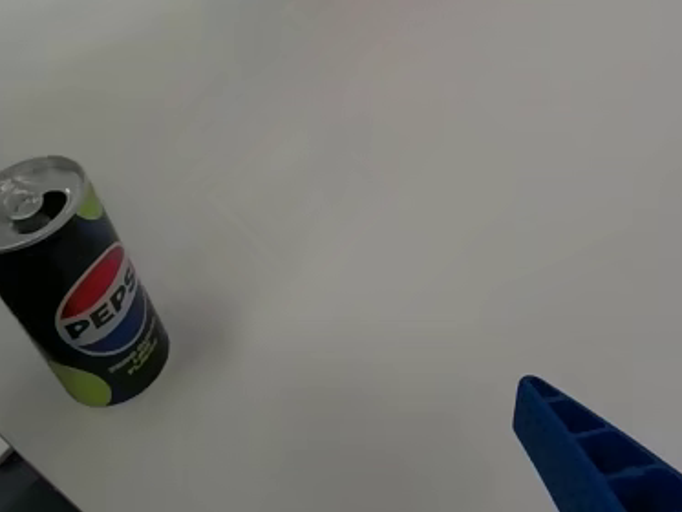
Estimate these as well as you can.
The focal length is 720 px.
If you measured the can at <66, 278> with a tape, what would you get along its longest side (meters)? Round it. Number only. -> 0.11
Can you estimate how wide the can at <66, 278> actually is (meters)? Round it. Number only. -> 0.05
